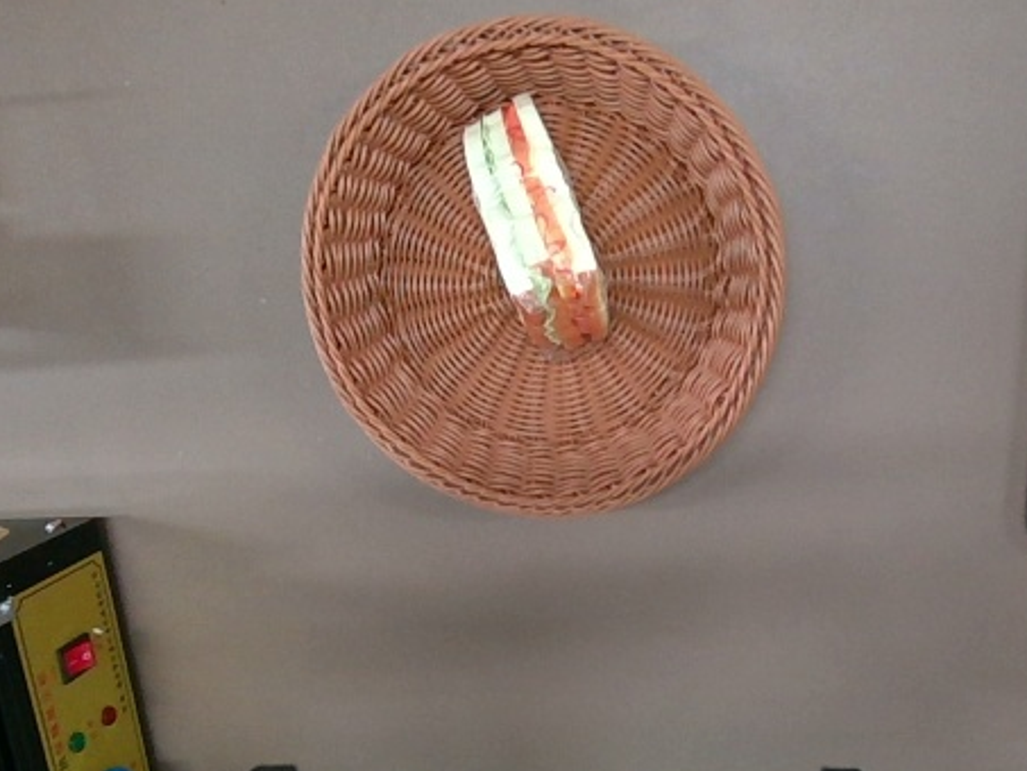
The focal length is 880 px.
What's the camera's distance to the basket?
59.8 cm.
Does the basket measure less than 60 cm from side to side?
Yes.
